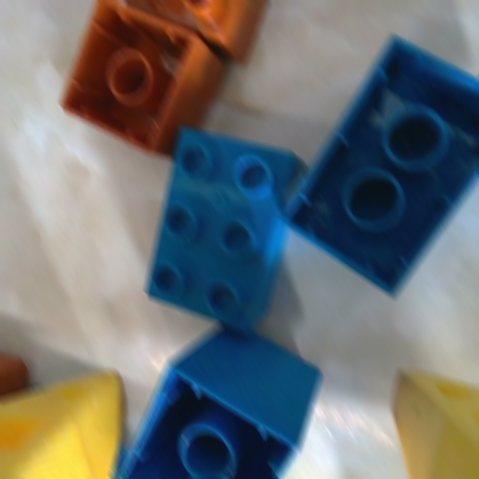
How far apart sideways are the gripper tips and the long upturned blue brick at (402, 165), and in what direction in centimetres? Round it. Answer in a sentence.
The side-to-side move that centers the gripper on the long upturned blue brick at (402, 165) is 3cm to the right.
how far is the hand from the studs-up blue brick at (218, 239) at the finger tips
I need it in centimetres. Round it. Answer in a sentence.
From the end effector fingertips to the studs-up blue brick at (218, 239) it is 4cm.
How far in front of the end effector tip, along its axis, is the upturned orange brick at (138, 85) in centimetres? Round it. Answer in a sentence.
Depth-wise, along the approach, the upturned orange brick at (138, 85) lies in front of the fingers by 5cm.
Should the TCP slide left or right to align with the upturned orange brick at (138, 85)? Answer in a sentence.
In the photo, the upturned orange brick at (138, 85) is found to the left of the gripper.
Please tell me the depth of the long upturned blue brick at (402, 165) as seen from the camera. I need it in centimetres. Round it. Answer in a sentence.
From where the picture was taken, the long upturned blue brick at (402, 165) is about 9cm away.
